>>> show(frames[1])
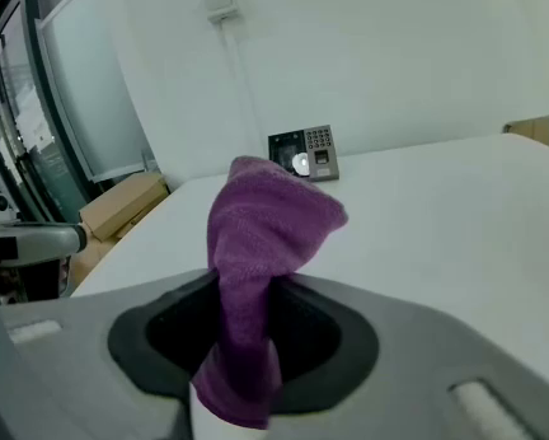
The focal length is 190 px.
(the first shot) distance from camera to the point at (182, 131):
53 centimetres
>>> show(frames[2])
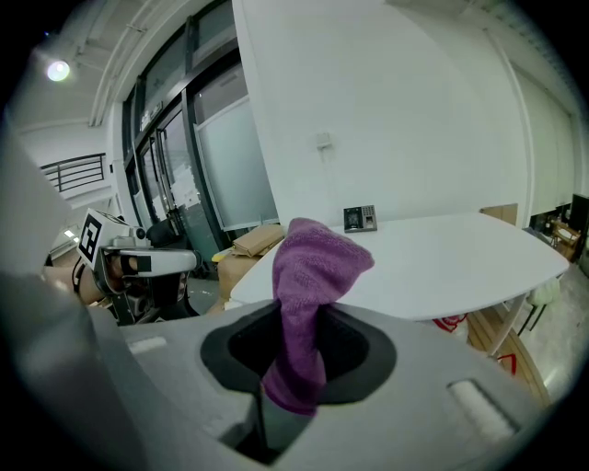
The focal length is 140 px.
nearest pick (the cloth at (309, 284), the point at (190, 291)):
the cloth at (309, 284)
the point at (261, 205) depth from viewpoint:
132 centimetres
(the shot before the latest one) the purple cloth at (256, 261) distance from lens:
10 centimetres
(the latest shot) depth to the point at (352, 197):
78 centimetres
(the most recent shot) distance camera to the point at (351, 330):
6 centimetres
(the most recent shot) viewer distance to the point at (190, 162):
133 centimetres
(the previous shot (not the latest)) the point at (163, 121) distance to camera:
50 centimetres
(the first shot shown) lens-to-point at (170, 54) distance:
38 centimetres
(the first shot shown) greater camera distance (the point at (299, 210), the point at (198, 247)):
the point at (198, 247)
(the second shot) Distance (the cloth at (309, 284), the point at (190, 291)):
248 centimetres
